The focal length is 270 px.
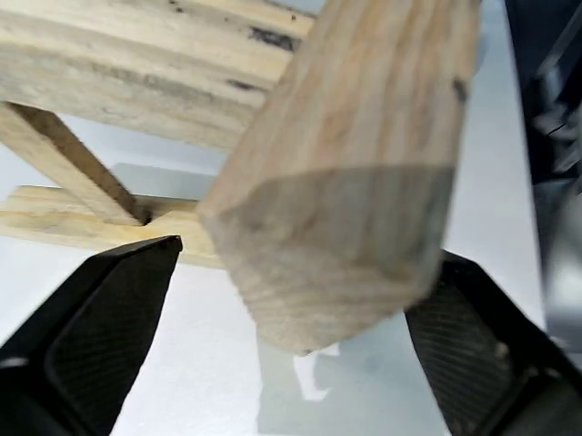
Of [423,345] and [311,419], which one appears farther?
[311,419]

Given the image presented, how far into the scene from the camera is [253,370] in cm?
14.9

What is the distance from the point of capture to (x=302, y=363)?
15.1cm

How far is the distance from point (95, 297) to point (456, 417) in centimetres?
8.5

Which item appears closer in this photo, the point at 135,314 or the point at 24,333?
the point at 24,333

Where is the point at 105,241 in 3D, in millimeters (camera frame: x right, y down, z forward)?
(-125, 5, 184)

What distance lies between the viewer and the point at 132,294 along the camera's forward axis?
7.1 cm

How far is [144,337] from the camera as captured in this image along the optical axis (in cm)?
7.7

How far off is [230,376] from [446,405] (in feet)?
0.37

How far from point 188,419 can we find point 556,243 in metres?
0.24

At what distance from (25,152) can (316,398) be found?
18.2cm

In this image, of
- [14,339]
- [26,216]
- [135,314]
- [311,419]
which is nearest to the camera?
[14,339]

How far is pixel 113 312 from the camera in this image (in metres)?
0.06

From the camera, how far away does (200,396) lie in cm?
14.3

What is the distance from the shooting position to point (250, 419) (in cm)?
13.8

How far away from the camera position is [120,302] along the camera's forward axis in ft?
0.22

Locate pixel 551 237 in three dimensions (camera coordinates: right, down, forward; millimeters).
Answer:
(170, 3, 180)

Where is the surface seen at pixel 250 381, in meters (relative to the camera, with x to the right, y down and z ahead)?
(-0.022, 0.079, 0.146)

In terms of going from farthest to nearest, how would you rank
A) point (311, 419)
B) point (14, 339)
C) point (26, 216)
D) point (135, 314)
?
point (26, 216), point (311, 419), point (135, 314), point (14, 339)

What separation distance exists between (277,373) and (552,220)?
20.2cm

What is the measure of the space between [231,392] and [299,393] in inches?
1.40

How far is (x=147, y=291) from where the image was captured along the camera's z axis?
79 mm

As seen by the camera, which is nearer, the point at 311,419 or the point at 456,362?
the point at 456,362
